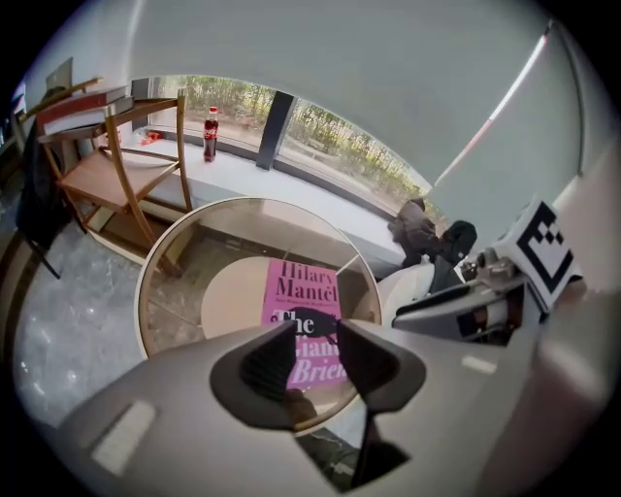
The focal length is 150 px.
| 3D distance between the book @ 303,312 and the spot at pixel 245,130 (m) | 0.917 |
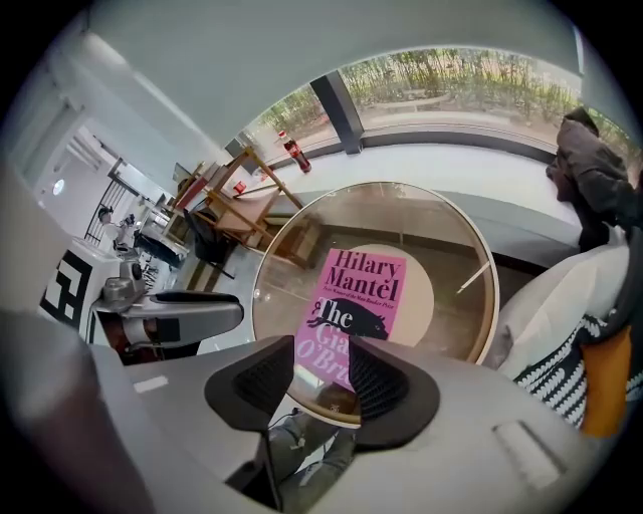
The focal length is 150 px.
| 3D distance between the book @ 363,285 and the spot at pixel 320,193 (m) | 0.498 |
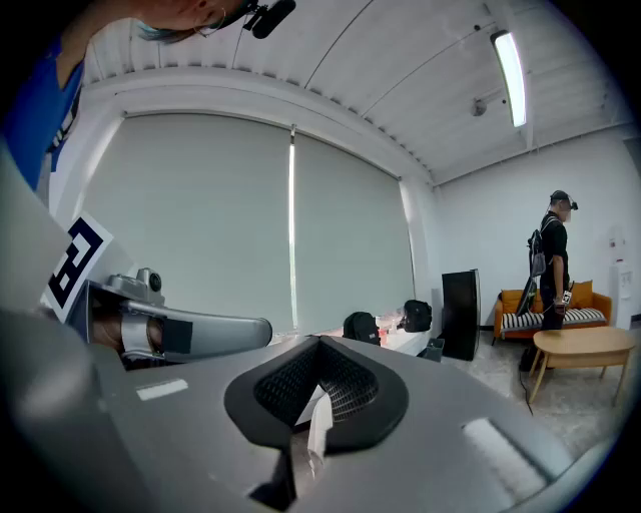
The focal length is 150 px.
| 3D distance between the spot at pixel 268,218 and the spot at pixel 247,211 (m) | 0.157 |
